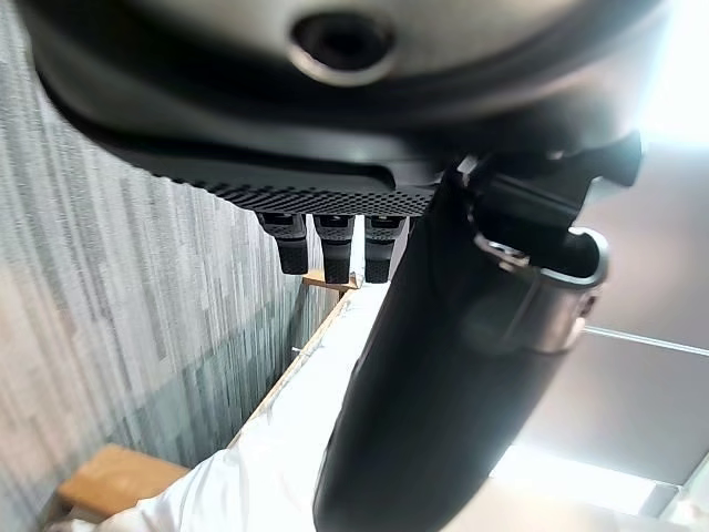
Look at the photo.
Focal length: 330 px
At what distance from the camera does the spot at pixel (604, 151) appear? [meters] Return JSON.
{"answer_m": 0.060}
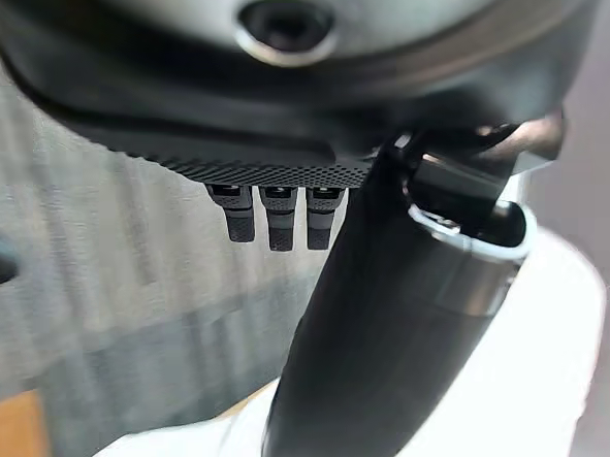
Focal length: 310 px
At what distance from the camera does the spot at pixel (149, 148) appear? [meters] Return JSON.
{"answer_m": 0.066}
